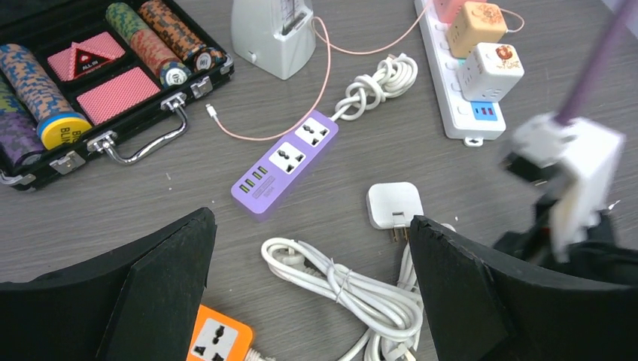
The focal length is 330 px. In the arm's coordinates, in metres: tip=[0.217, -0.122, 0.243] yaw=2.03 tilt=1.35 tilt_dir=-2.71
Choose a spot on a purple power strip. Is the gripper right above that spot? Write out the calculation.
Purple power strip: at (286, 162)
Spot straight below the gripper: (295, 294)
Gap right in the image ≈ -0.016 m
Gap up in the image ≈ 0.148 m
Image right, in the arm's axes = (cos(yaw), sin(yaw)) = (cos(2.03), sin(2.03)) = (-0.443, 0.896)
Image up, in the arm's axes = (-sin(yaw), cos(yaw)) = (-0.896, -0.443)
Move = gap right × image right + gap up × image up = -0.016 × (-0.443, 0.896) + 0.148 × (-0.896, -0.443) = (-0.126, -0.080) m
Target = tip + move = (0.217, -0.122) + (-0.126, -0.080) = (0.091, -0.202) m
Length of the move = √((-0.126)² + (-0.080)²) = 0.149 m
Lined up (within 0.02 m)? 0.149 ≥ 0.02, so no
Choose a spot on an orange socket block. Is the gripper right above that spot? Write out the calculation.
Orange socket block: at (214, 343)
Spot straight below the gripper: (295, 294)
Gap right in the image ≈ -0.075 m
Gap up in the image ≈ -0.049 m
Image right, in the arm's axes = (cos(yaw), sin(yaw)) = (cos(2.03), sin(2.03)) = (-0.443, 0.896)
Image up, in the arm's axes = (-sin(yaw), cos(yaw)) = (-0.896, -0.443)
Move = gap right × image right + gap up × image up = -0.075 × (-0.443, 0.896) + (-0.049) × (-0.896, -0.443) = (0.077, -0.045) m
Target = tip + move = (0.217, -0.122) + (0.077, -0.045) = (0.294, -0.167) m
Length of the move = √(0.077² + (-0.045)²) = 0.089 m
Lined up (within 0.02 m)? 0.089 ≥ 0.02, so no
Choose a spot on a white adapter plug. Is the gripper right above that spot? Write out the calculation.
White adapter plug: at (392, 204)
Spot straight below the gripper: (295, 294)
Gap right in the image ≈ 0.115 m
Gap up in the image ≈ 0.104 m
Image right, in the arm's axes = (cos(yaw), sin(yaw)) = (cos(2.03), sin(2.03)) = (-0.443, 0.896)
Image up, in the arm's axes = (-sin(yaw), cos(yaw)) = (-0.896, -0.443)
Move = gap right × image right + gap up × image up = 0.115 × (-0.443, 0.896) + 0.104 × (-0.896, -0.443) = (-0.144, 0.057) m
Target = tip + move = (0.217, -0.122) + (-0.144, 0.057) = (0.073, -0.065) m
Length of the move = √((-0.144)² + 0.057²) = 0.155 m
Lined up (within 0.02 m)? 0.155 ≥ 0.02, so no
